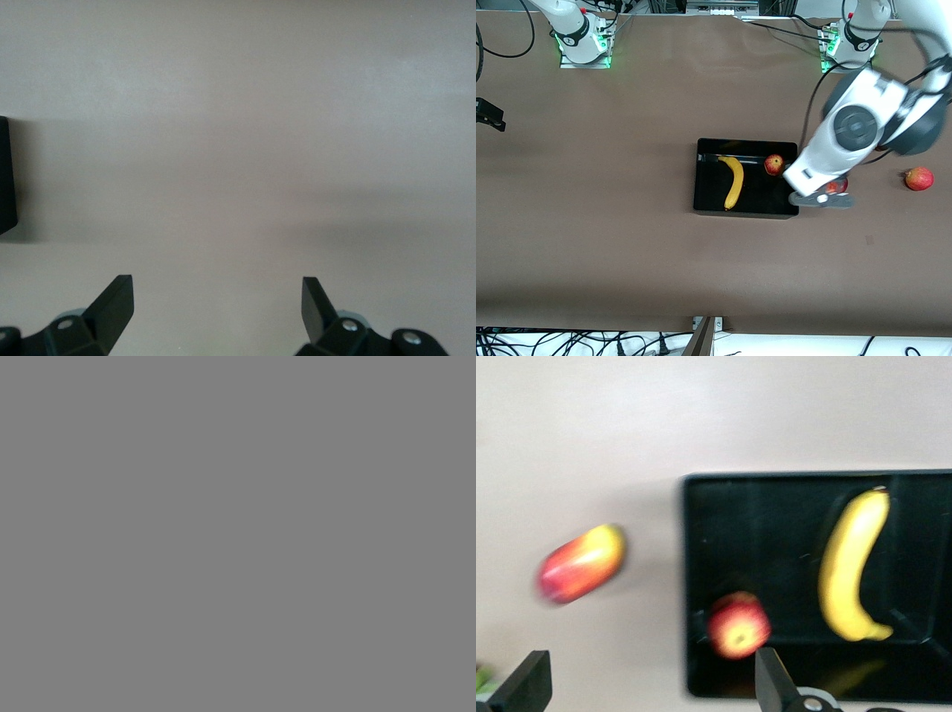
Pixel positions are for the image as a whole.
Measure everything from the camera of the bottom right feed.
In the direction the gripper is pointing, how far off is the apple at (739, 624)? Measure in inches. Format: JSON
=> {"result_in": 9}
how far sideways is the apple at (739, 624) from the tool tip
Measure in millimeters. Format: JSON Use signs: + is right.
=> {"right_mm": 81}
